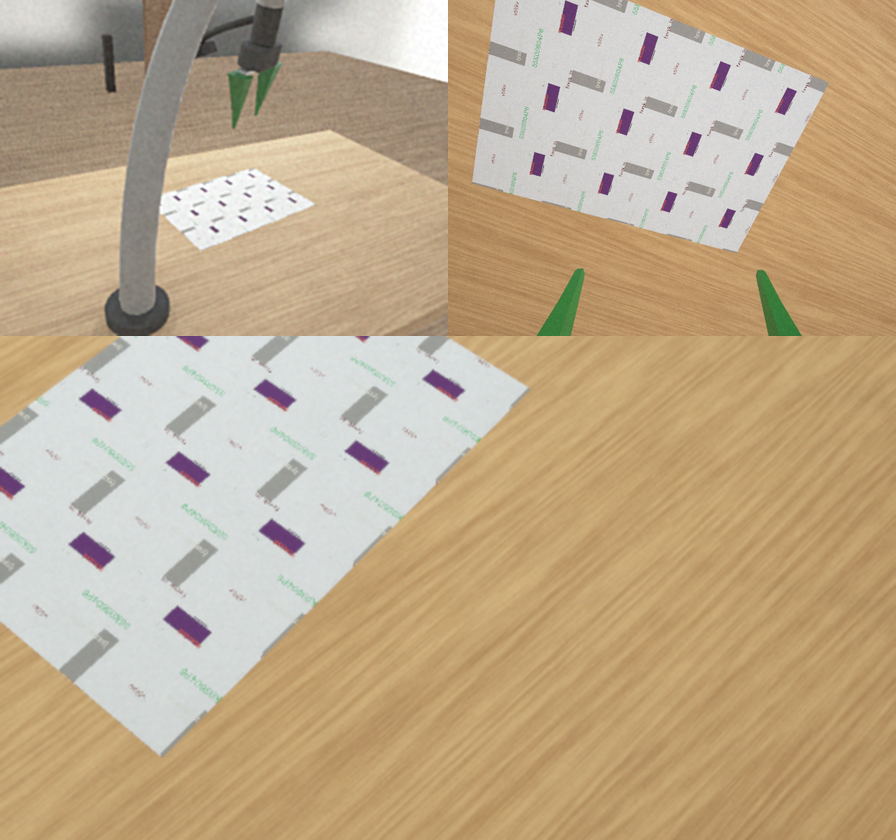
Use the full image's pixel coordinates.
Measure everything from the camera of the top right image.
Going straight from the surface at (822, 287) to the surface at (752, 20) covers 33.6 cm.
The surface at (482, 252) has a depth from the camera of 34.5 cm.
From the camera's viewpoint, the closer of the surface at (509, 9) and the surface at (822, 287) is the surface at (509, 9).
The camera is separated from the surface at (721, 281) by 38.4 cm.
